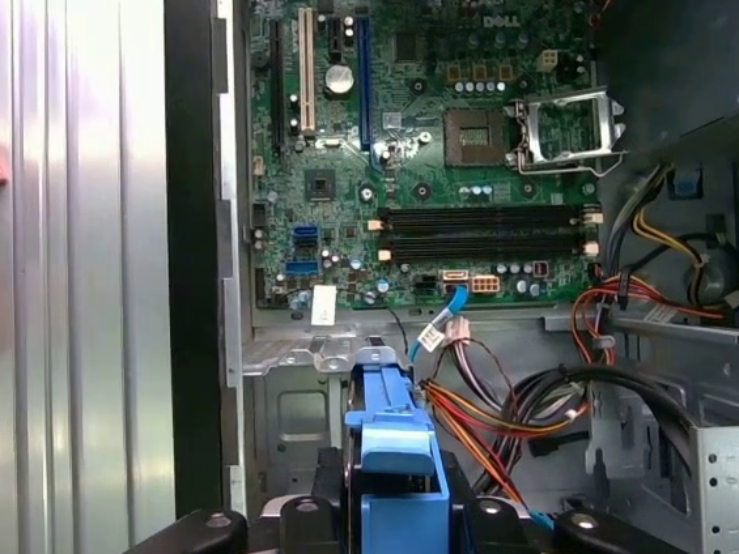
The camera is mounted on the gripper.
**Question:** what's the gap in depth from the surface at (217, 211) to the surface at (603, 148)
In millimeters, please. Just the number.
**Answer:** 139

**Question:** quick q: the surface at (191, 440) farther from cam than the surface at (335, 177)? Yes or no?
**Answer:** no

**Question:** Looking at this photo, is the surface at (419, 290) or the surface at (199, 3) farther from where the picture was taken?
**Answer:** surface at (419, 290)

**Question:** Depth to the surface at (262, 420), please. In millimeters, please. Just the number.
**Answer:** 370

